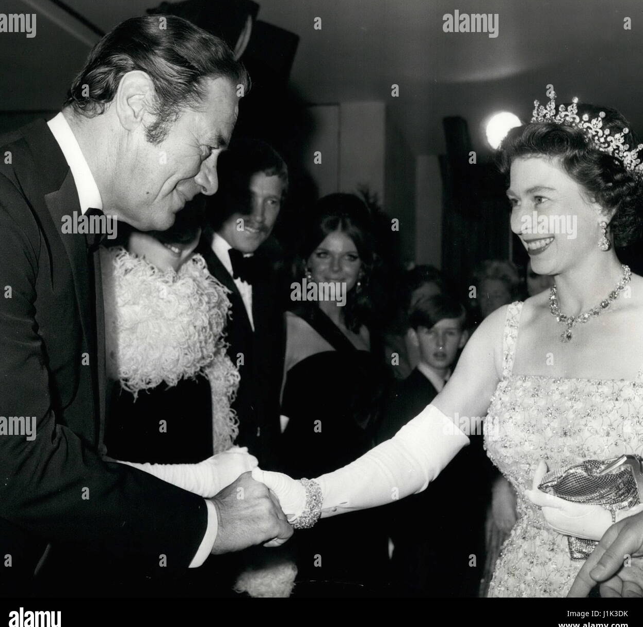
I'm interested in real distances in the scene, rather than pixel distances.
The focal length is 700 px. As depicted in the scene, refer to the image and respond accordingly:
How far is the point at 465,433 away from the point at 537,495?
0.29 meters

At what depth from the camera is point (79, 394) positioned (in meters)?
1.48

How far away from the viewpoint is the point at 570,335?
170 centimetres

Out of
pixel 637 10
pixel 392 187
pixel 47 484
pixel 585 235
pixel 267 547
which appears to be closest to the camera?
pixel 47 484

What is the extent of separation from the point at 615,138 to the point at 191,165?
3.24ft

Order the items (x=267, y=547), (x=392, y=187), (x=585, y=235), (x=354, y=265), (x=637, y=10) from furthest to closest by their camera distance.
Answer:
(x=392, y=187) > (x=637, y=10) > (x=354, y=265) > (x=267, y=547) > (x=585, y=235)

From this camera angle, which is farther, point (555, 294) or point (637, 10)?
point (637, 10)

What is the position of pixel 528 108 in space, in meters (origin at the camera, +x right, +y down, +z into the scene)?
(1.57, -1.55, 5.31)

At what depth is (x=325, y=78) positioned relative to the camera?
4793mm

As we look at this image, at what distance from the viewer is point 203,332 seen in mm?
2000

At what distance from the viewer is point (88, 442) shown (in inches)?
58.8

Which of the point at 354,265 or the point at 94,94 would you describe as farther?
the point at 354,265

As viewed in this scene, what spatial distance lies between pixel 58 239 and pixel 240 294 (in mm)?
1072

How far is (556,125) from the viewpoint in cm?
166

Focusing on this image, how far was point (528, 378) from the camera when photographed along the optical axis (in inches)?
67.3

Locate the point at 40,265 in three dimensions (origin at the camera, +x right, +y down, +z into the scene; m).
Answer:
(-0.54, -0.09, 1.35)

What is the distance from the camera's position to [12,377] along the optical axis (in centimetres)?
126

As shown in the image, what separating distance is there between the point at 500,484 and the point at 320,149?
3581 mm

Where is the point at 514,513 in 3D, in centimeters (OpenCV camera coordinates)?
(68, 70, 245)

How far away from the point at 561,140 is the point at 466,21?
2.16 metres

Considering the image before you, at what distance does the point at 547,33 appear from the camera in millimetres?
3938
